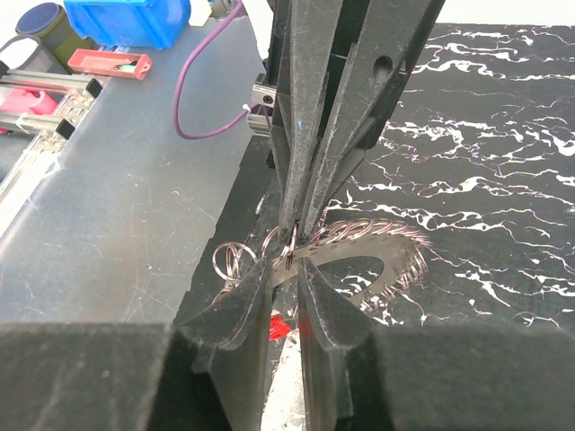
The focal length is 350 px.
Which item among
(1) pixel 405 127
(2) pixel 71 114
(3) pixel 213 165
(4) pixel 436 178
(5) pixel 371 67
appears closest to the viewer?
(5) pixel 371 67

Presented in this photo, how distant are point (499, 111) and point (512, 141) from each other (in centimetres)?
5.4

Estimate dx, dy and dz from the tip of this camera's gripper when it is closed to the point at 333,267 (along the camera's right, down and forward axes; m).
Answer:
(0.061, 0.042, 0.306)

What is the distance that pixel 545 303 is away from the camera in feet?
1.265

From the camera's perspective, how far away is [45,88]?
2.453 feet

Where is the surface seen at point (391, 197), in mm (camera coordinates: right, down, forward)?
(141, -29, 481)

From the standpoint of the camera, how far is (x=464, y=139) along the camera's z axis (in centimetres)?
49.6

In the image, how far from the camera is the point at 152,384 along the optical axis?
0.030 m

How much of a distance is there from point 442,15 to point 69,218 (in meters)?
0.731

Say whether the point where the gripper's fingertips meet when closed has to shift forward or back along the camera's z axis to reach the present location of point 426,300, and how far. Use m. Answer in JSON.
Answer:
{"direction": "forward", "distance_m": 0.264}

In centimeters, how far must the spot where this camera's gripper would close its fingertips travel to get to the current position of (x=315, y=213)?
2.6

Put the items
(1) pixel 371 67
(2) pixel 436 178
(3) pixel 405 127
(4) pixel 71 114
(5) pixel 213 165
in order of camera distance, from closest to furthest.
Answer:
(1) pixel 371 67, (2) pixel 436 178, (3) pixel 405 127, (5) pixel 213 165, (4) pixel 71 114

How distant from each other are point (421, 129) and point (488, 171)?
0.110 meters

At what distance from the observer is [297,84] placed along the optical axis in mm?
142

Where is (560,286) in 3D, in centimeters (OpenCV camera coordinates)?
(30.5, 7.6, 39.0)

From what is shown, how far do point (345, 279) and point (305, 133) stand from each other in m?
0.327

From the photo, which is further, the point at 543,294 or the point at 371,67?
the point at 543,294

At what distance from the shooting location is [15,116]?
0.709 metres

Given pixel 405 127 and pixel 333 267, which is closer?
pixel 333 267

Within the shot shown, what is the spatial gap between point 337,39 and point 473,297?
35.6 cm

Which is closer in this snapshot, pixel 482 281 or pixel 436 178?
pixel 482 281

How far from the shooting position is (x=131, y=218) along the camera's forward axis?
1.837 feet

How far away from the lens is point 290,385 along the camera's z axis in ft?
1.326

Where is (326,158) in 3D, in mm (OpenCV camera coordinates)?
(16, -25, 143)

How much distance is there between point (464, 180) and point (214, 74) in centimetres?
48.5

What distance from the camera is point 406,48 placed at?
135mm

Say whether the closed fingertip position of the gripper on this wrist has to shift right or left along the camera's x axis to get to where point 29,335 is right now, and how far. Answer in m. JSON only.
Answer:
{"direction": "left", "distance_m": 0.023}
